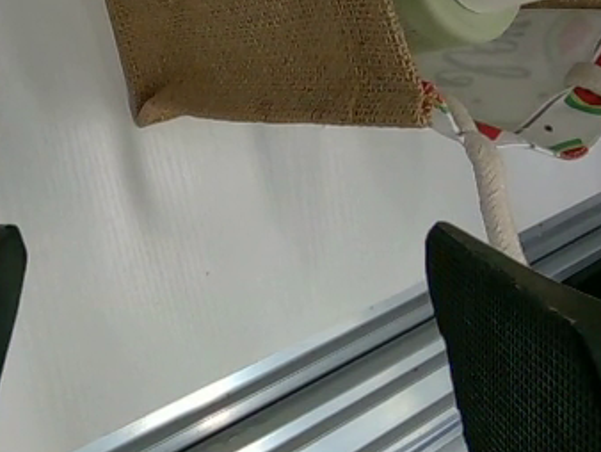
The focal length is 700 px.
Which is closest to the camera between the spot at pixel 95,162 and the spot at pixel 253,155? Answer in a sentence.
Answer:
I'd say the spot at pixel 95,162.
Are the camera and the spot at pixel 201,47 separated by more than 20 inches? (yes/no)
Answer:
no
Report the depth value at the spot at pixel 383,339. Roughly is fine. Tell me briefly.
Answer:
17 inches or so.
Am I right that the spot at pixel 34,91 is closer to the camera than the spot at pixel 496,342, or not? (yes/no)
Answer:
no
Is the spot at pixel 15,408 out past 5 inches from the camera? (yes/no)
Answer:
yes
